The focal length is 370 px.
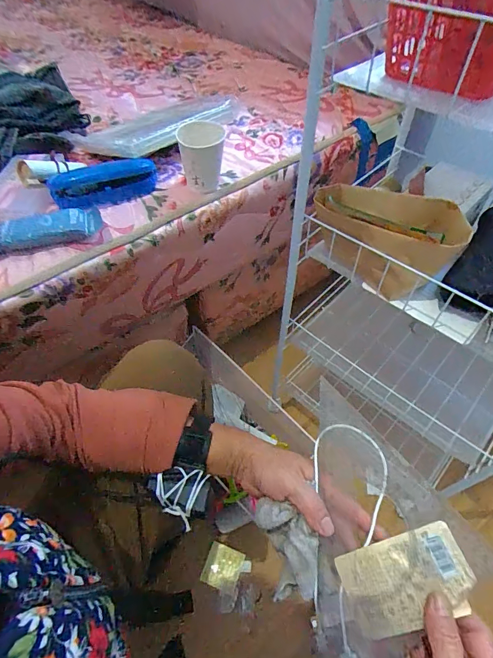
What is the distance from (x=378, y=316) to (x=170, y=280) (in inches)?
15.76

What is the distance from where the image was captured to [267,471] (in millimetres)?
364

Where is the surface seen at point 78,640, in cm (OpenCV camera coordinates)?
(-10.5, 19.5, 23.0)

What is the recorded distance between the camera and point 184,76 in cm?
92.4

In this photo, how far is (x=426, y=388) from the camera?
2.042 ft

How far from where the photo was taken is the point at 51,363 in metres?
0.558

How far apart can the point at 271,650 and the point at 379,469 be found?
1.738ft

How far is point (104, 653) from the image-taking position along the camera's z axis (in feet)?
0.840

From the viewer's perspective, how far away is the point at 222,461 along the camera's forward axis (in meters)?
0.395

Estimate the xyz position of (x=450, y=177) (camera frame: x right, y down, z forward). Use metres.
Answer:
(0.265, -0.197, 0.476)

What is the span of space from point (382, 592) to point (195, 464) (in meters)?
0.207

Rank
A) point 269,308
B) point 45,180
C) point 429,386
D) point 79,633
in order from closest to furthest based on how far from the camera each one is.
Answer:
1. point 79,633
2. point 45,180
3. point 429,386
4. point 269,308

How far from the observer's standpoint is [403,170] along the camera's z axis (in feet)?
1.912

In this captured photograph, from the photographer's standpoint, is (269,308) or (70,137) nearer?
(70,137)

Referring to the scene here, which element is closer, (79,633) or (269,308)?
(79,633)

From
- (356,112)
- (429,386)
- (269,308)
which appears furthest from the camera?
(269,308)

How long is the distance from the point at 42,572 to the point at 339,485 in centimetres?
25.1

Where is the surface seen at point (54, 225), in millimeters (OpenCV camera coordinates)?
(-261, -141, 496)

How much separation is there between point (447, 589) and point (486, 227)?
0.402 meters

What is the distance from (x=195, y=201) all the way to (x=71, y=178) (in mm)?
184

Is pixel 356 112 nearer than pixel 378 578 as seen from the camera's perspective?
No

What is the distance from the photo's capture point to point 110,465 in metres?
0.409

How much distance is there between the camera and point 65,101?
0.751m
